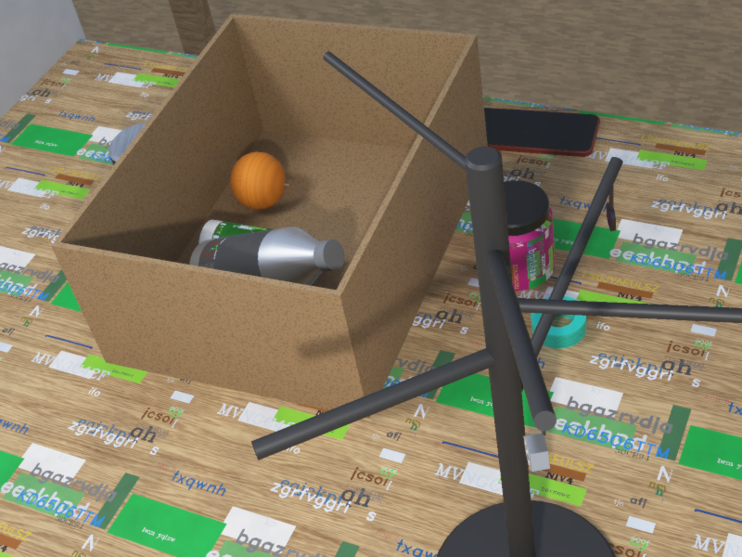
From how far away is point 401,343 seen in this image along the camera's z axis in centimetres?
116.6

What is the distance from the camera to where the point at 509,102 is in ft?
4.692

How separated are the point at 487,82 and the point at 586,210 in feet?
6.036

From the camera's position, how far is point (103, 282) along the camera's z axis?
3.639 ft

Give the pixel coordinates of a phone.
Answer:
[541,132]

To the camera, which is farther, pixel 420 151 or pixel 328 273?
pixel 328 273

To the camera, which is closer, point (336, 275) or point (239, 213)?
point (336, 275)

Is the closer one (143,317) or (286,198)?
(143,317)

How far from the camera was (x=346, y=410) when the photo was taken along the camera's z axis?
728 mm

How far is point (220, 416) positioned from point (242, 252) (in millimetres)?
164

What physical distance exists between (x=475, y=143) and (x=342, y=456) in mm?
412

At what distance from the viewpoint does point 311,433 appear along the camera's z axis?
0.723 metres

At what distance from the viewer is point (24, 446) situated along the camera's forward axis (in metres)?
1.150

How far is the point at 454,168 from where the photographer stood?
4.072 ft

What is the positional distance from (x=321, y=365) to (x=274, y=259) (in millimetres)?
119

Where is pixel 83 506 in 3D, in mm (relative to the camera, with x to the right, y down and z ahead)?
(-270, 214, 1087)

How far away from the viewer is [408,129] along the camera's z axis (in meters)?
1.368

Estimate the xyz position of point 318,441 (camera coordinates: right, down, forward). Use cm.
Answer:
(-5.0, 15.5, 110.0)
